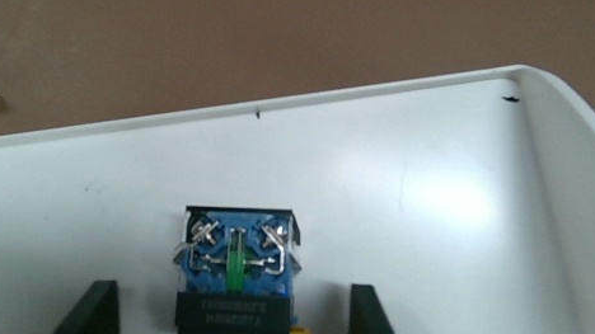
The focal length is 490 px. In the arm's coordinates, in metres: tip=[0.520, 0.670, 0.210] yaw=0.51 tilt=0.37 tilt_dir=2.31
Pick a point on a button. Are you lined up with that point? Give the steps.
Button: at (238, 291)
Going straight down, the gripper lands at: (237, 301)
Error right in the picture ≈ 0.003 m
Error up in the picture ≈ 0.005 m
Picture right, in the arm's axes = (cos(yaw), sin(yaw)) = (cos(0.51), sin(0.51)) = (0.873, 0.488)
Picture up, in the arm's axes = (-sin(yaw), cos(yaw)) = (-0.488, 0.873)
Move = error right * picture right + error up * picture up = 0.003 * (0.873, 0.488) + 0.005 * (-0.488, 0.873) = (0.000, 0.006) m
New position = tip + move = (0.520, 0.670) + (0.000, 0.006) = (0.520, 0.676) m
Distance to move = sqrt(0.000^2 + 0.006^2) = 0.006 m
Lined up (within 0.02 m)? 0.006 < 0.02, so yes
